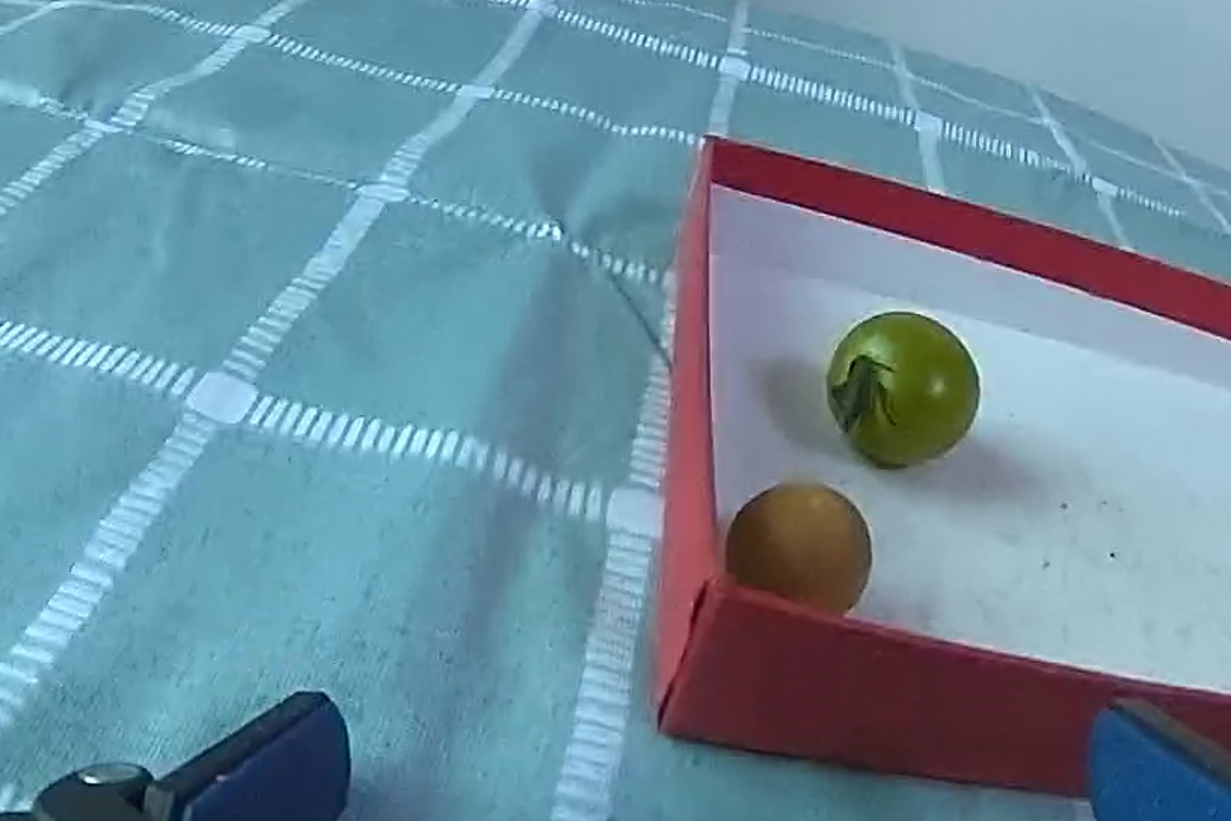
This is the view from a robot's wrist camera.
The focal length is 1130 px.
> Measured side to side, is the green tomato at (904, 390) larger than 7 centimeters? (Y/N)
N.
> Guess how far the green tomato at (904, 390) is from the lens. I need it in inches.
Approximately 9.7 inches.
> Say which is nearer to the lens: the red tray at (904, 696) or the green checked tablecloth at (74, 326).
Looks like the red tray.
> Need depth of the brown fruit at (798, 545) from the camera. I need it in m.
0.195 meters, roughly.
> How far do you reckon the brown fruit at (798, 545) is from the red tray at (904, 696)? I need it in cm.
My estimate is 3.5 centimeters.
